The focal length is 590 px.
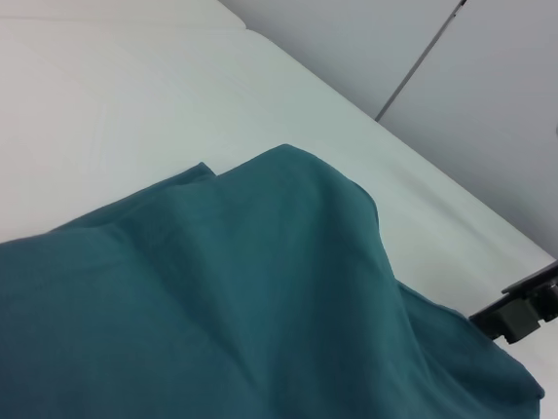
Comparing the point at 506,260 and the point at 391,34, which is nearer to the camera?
the point at 506,260

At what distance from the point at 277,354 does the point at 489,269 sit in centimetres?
32.2

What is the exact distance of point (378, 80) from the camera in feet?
2.488

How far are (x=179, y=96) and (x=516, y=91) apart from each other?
1.351 ft

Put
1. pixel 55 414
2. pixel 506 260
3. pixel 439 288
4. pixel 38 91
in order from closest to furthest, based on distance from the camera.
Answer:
pixel 55 414, pixel 38 91, pixel 439 288, pixel 506 260

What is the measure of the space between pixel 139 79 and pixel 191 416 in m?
0.305

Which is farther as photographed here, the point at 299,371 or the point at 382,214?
the point at 382,214

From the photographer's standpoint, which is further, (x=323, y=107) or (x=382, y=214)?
(x=323, y=107)

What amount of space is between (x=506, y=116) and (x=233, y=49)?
326 mm

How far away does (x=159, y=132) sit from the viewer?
0.419 meters

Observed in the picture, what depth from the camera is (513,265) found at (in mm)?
592

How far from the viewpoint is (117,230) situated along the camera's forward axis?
297 mm

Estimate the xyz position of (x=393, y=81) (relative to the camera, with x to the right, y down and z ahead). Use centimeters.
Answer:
(14.3, -16.0, 75.0)

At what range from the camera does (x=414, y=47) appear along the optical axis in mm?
728

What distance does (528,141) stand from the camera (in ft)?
2.306

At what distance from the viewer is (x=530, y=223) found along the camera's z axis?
28.60 inches

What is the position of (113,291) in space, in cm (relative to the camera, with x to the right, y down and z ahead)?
(-7.4, 3.7, 26.4)

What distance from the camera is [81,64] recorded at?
435 mm

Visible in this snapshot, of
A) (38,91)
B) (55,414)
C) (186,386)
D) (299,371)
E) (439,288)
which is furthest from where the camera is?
(439,288)

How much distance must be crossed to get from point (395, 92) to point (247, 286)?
0.507m

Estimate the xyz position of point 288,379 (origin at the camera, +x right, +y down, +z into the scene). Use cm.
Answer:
(0.5, 8.2, 28.6)

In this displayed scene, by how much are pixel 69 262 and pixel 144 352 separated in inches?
2.08

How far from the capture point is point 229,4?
0.815 m
